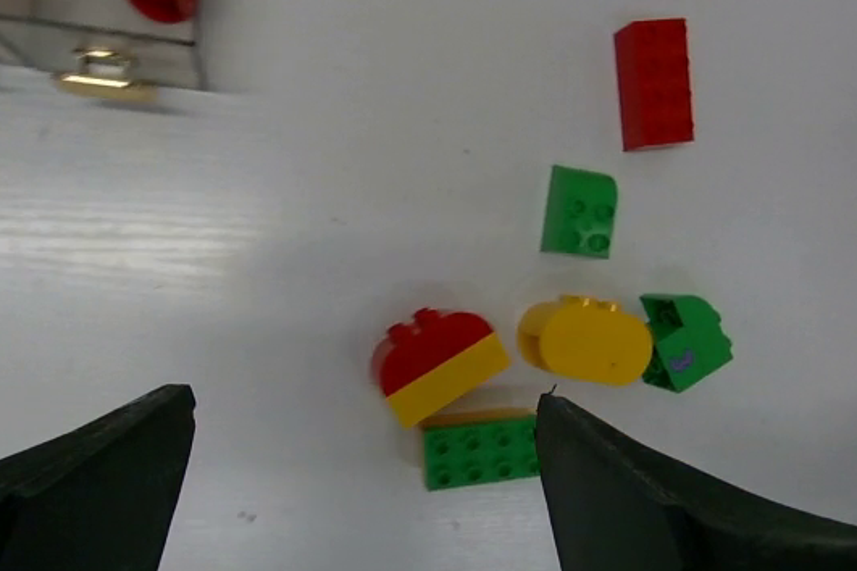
### The oval yellow brick length in mm?
69 mm

### Not the length, the width: how wide is the oval yellow brick in mm?
40 mm

### gripper aperture needed for the green square near <581, 197> in mm?
34 mm

